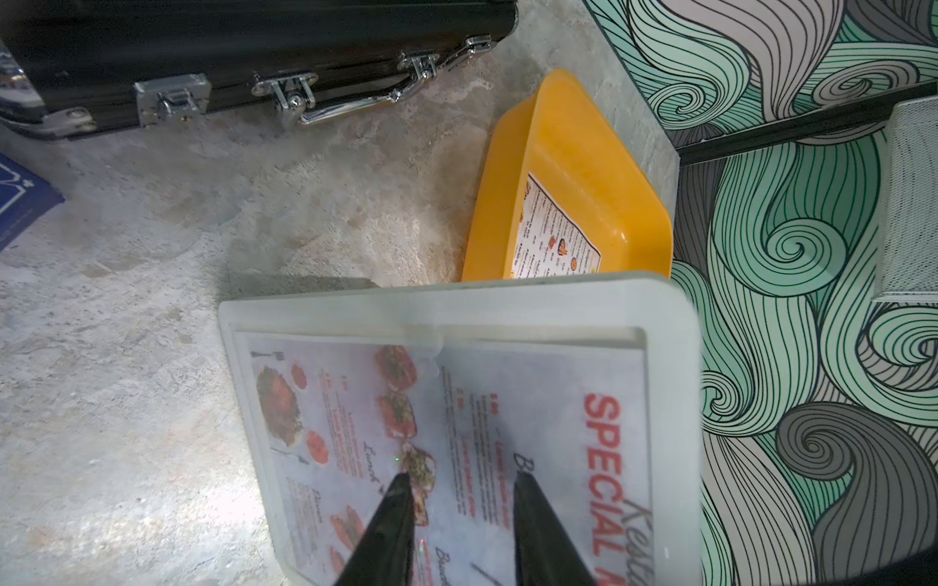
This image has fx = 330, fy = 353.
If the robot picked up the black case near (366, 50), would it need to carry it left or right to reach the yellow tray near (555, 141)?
right

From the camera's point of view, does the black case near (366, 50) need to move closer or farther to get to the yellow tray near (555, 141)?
farther

